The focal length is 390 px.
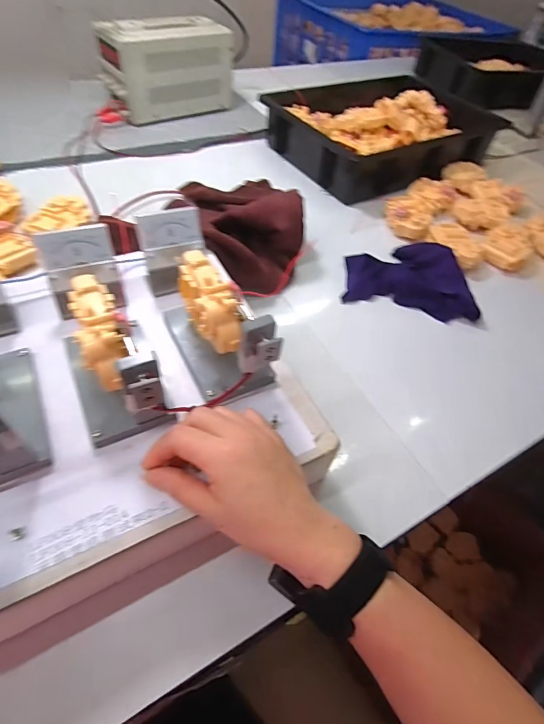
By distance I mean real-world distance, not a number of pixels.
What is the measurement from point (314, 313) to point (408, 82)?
80.4 centimetres

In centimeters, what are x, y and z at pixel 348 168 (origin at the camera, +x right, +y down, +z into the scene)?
(13.5, -34.1, 68.4)

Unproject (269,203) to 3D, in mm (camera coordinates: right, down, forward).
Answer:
(-3, -215, 524)

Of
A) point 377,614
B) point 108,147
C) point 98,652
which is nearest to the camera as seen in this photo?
point 377,614

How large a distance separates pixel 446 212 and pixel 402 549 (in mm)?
836

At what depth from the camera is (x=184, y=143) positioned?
792 millimetres

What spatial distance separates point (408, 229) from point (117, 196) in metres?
0.492

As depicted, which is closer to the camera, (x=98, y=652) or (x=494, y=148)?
(x=98, y=652)

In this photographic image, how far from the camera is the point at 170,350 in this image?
378 millimetres

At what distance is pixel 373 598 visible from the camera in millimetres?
247

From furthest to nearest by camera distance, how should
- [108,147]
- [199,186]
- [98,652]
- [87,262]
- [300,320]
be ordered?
1. [108,147]
2. [199,186]
3. [300,320]
4. [87,262]
5. [98,652]

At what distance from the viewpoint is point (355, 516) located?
0.370 meters

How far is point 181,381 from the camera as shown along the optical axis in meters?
0.358

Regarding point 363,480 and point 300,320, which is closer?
point 363,480

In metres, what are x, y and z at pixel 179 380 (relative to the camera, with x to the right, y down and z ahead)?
(-0.085, 0.017, 0.357)

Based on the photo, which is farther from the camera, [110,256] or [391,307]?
[391,307]

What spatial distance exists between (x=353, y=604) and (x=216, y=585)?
159mm

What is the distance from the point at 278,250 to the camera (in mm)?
539

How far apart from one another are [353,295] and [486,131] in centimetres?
57.5

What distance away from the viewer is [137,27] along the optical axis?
75.3 centimetres

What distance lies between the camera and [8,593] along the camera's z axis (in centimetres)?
24.1

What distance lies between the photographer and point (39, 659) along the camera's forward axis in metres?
0.286

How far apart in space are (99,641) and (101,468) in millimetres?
142
